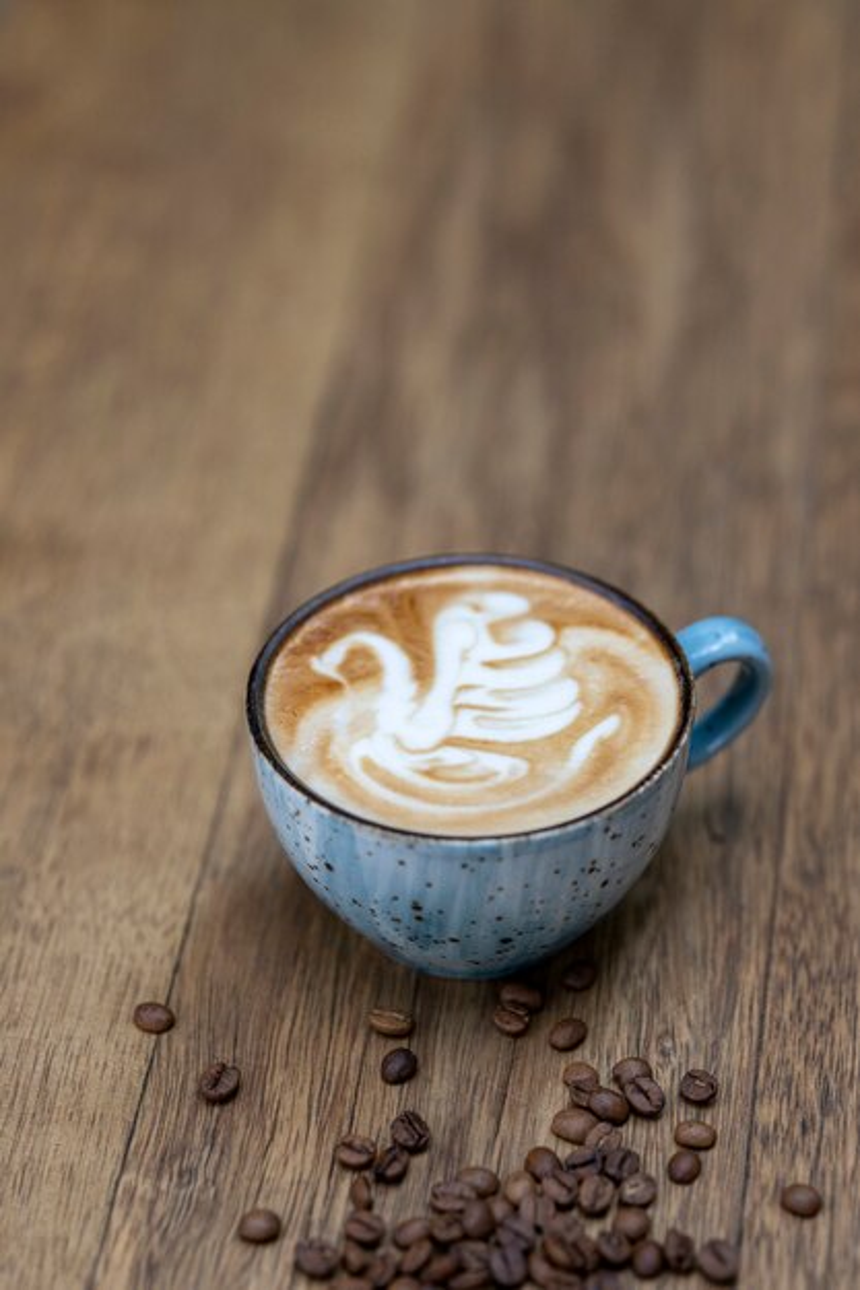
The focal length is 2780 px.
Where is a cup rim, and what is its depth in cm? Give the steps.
Position in the image: (448, 561)
Opposite edges: (246, 689), (691, 689)
Size in pixels = 691 - 246 = 445 px
Real size: about 9.6 cm
Distance from the camera = focal length * real size / size in pixels = 2780 * 9.6 / 445 = 60.0 cm
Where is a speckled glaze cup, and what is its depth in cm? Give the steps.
Position in the image: (516, 868)
Opposite edges: (318, 893), (764, 699)
Size in pixels = sqrt((764 - 318)^2 + (893 - 699)^2) = 486 px
Real size: about 10.0 cm
Distance from the camera = focal length * real size / size in pixels = 2780 * 10.0 / 486 = 57.2 cm
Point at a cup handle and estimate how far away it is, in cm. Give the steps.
Position in the image: (743, 687)
Opposite edges: (718, 751), (731, 619)
Size in pixels = sqrt((731 - 718)^2 + (751 - 619)^2) = 133 px
Real size: about 3.0 cm
Distance from the camera = focal length * real size / size in pixels = 2780 * 3.0 / 133 = 62.7 cm
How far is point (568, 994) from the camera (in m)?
0.610
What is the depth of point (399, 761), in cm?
58.8
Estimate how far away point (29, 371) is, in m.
0.810
